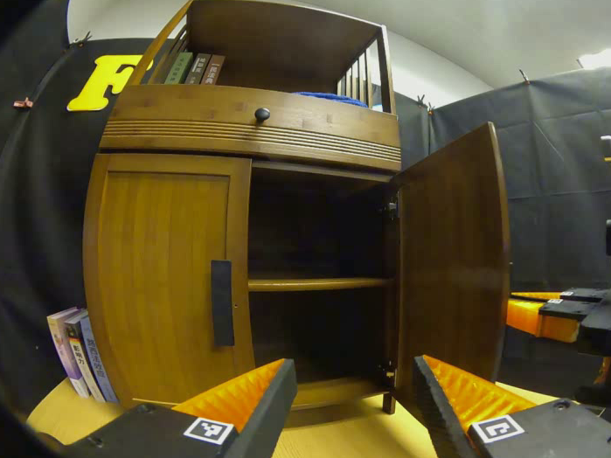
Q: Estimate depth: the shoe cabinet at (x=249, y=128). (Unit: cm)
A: The shoe cabinet at (x=249, y=128) sits about 44.8 cm away.
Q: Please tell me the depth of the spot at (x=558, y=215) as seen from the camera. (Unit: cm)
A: 70.7 cm from the camera.
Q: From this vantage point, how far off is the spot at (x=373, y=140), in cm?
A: I'd say 51.2 cm.
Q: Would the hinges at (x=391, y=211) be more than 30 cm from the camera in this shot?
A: yes
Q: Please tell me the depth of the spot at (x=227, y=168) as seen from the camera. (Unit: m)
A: I'd estimate 0.428 m.
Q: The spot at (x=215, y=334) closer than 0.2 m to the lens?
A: no
